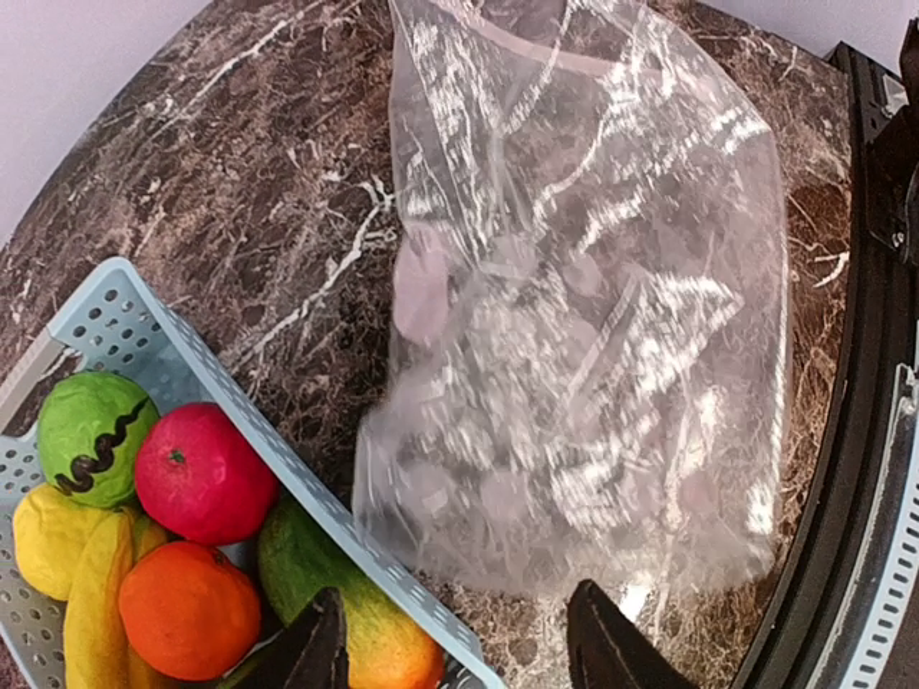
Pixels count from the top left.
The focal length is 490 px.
<question>I'm the arm. In my wrist camera, how far is the glossy round orange near (190, 609) above or below where I'm pointing? Reply in plain English.</question>
<answer>The glossy round orange near (190, 609) is 9.4 centimetres down.</answer>
<question>Shift the hand to face the light blue basket near (112, 322): how much over and up or down? Reply in plain English.</question>
<answer>Shift it 20.1 centimetres to the left and 0.1 centimetres up.</answer>
<question>How far should you strafe to line up with the food near (206, 484)? Reply in plain English.</question>
<answer>11.3 centimetres to the left.</answer>
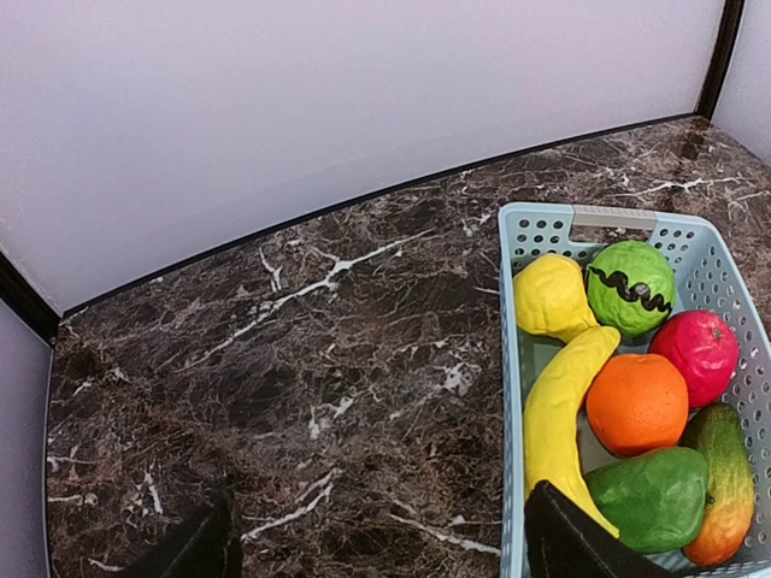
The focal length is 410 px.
<question>I'm the arm. In my wrist camera, how far is the basket near (536, 229) above or below where I'm pointing? Reply in plain English.</question>
<answer>The basket near (536, 229) is 0.2 centimetres up.</answer>
<question>How far should you strafe to line up with the food near (555, 397)? Reply in plain English.</question>
<answer>10.0 centimetres to the right.</answer>
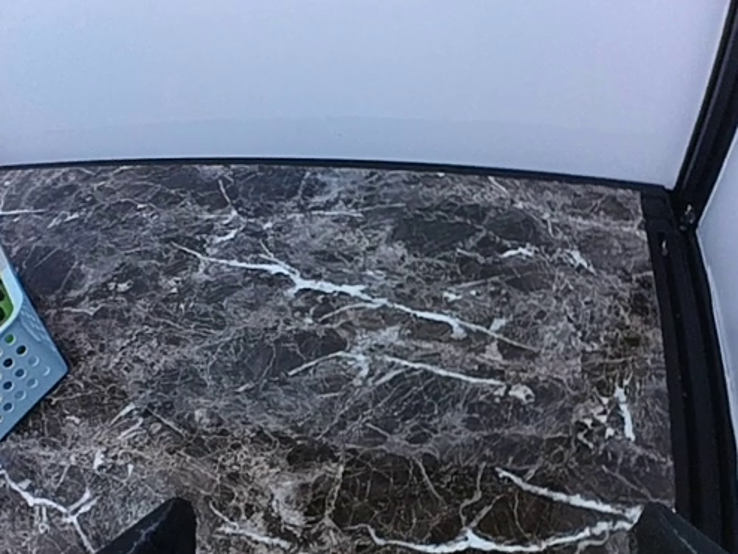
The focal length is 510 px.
<question>How far should you strafe to line up with the blue basket near (14, 371)? Reply in plain English.</question>
<answer>30.1 centimetres to the left.</answer>
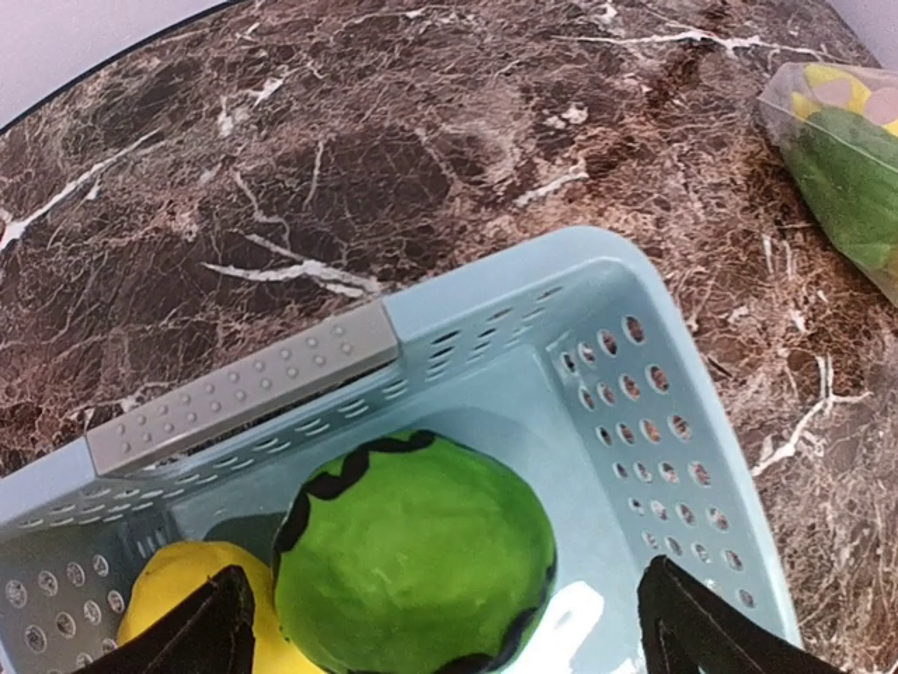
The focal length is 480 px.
<question>How far should you strafe to line up with the yellow lemon near (185, 565)? Reply in plain English.</question>
<answer>7.8 centimetres to the left.</answer>
